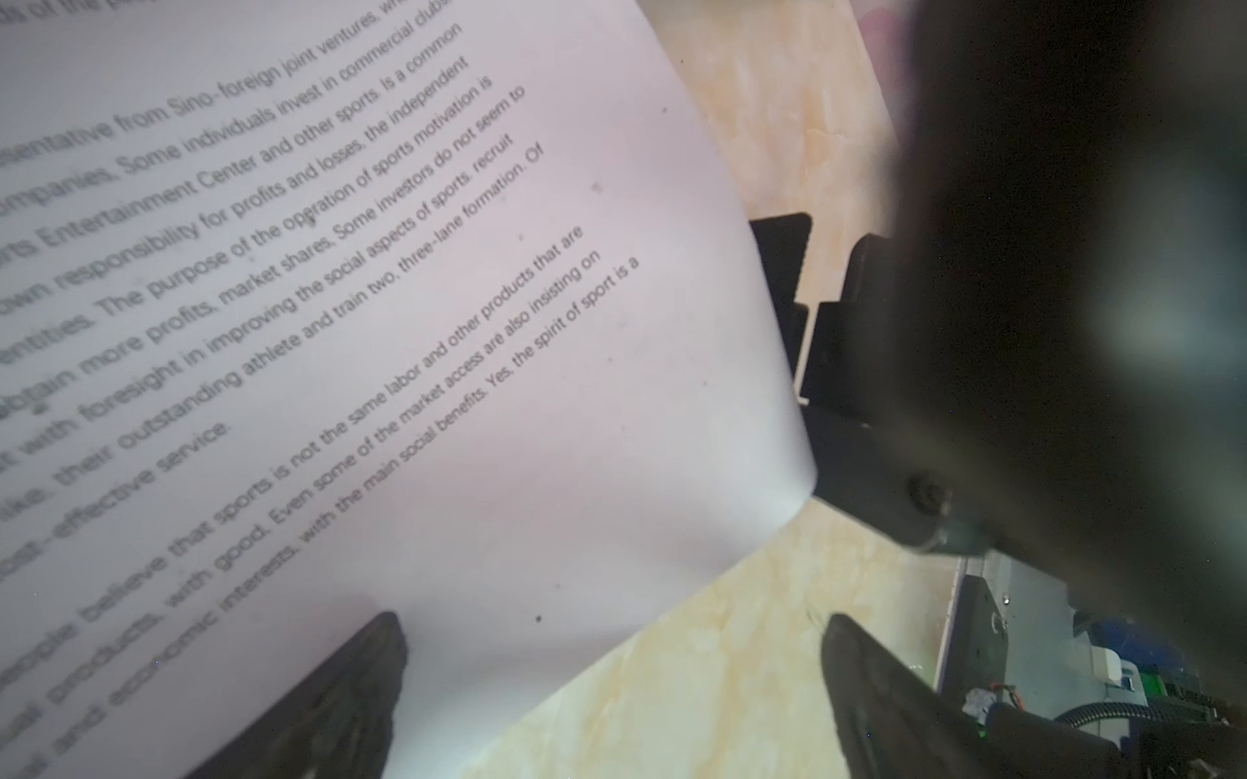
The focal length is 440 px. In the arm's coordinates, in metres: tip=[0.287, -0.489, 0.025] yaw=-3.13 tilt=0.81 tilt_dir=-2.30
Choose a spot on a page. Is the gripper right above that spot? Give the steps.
Page: pixel (391, 358)
Going straight down, the gripper lands at: (558, 611)
Error right in the image ≈ -0.039 m
Error up in the image ≈ 0.056 m
Image right, in the arm's axes = (cos(yaw), sin(yaw)) = (cos(-3.13), sin(-3.13)) = (-1.000, -0.012)
Image up, in the arm's axes = (-sin(yaw), cos(yaw)) = (0.012, -1.000)
Move = error right * image right + error up * image up = -0.039 * (-1.000, -0.012) + 0.056 * (0.012, -1.000) = (0.040, -0.056) m
Target = tip + move = (0.287, -0.489) + (0.040, -0.056) = (0.327, -0.545) m
Length of the move = sqrt(0.040^2 + (-0.056)^2) = 0.069 m
Lined up (within 0.02 m)? 0.069 >= 0.02, so no
